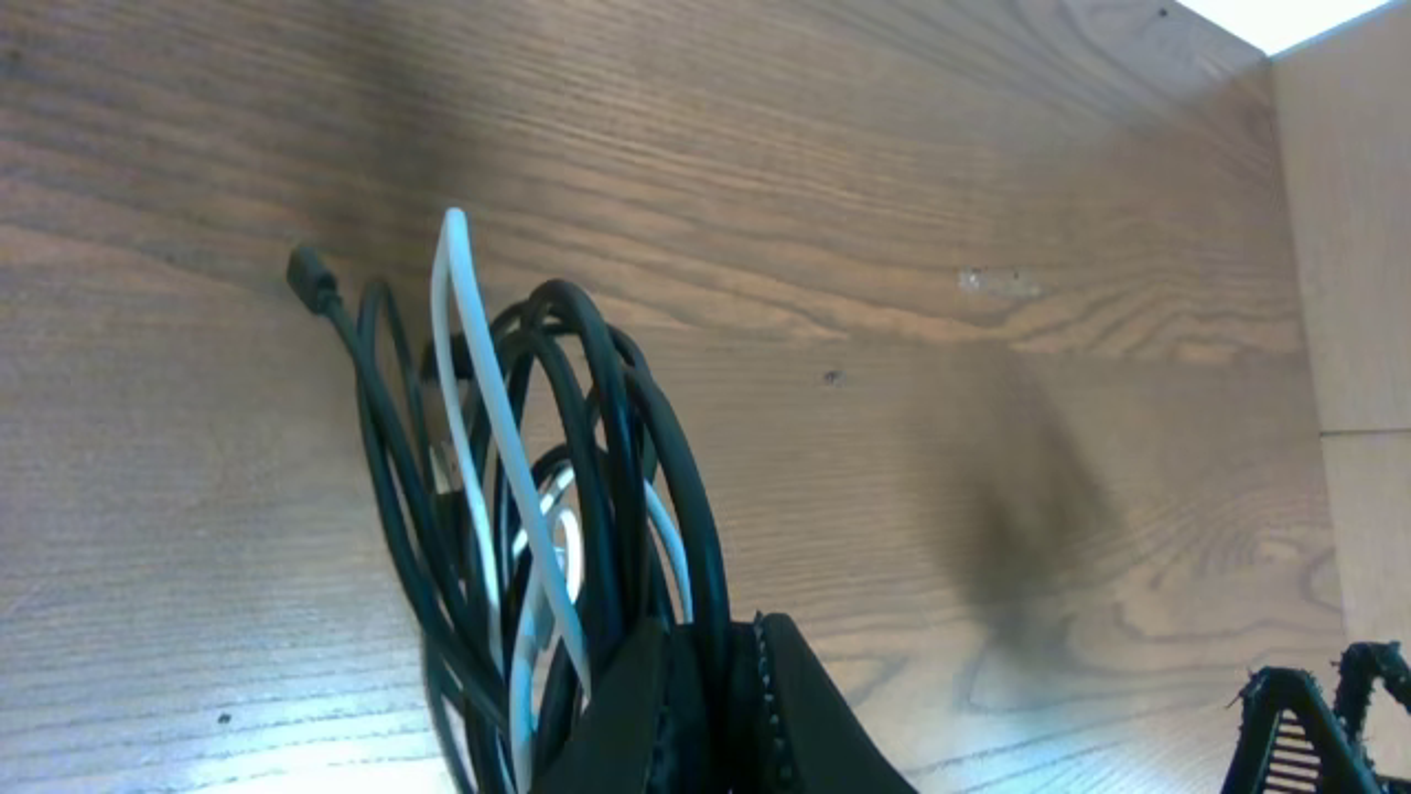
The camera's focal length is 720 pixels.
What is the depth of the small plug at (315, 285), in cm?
26.7
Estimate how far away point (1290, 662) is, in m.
0.648
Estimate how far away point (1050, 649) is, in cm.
47.0
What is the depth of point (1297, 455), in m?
0.704
